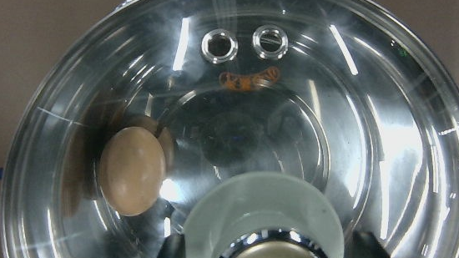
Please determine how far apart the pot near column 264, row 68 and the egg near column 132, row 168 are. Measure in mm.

Looks like 111 mm.

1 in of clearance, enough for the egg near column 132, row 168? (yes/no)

no

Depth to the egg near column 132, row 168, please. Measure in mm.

250 mm.

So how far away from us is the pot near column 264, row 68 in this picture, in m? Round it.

The pot near column 264, row 68 sits about 0.27 m away.

